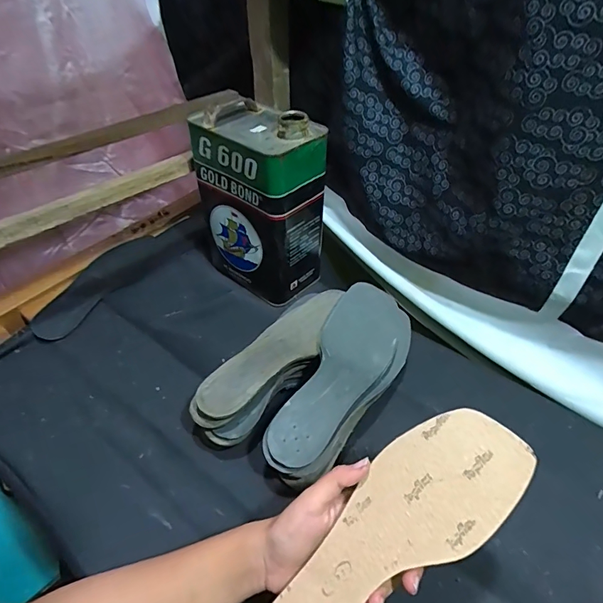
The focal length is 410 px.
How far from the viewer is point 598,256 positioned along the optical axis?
546 millimetres

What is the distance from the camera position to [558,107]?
457 mm

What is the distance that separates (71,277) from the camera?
64.1 centimetres

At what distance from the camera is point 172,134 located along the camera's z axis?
908 millimetres

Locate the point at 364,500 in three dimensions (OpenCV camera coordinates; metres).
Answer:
(0.048, 0.151, 0.308)

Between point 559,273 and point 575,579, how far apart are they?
1.240ft

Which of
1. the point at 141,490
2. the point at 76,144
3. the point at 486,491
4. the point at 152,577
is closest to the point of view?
the point at 486,491

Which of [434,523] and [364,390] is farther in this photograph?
[364,390]

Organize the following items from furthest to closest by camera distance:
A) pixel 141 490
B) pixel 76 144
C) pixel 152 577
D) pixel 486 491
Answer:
pixel 76 144 > pixel 141 490 > pixel 152 577 > pixel 486 491

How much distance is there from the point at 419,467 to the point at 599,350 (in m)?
0.521

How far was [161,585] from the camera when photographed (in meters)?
0.316

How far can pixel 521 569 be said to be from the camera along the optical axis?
38.8 centimetres

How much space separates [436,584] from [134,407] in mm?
370

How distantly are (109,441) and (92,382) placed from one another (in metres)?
0.091

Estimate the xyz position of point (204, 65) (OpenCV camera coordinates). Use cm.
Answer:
(-19.6, -47.5, 82.0)

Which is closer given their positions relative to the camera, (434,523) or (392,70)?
(434,523)

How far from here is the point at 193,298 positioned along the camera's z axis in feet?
2.103

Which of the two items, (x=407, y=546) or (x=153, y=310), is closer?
(x=407, y=546)

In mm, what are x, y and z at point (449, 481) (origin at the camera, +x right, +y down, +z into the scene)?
(109, 132, 298)

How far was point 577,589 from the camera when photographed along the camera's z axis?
1.254 feet

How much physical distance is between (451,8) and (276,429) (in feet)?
1.751

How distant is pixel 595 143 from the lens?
0.463 metres

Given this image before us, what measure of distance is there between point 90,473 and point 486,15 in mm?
674
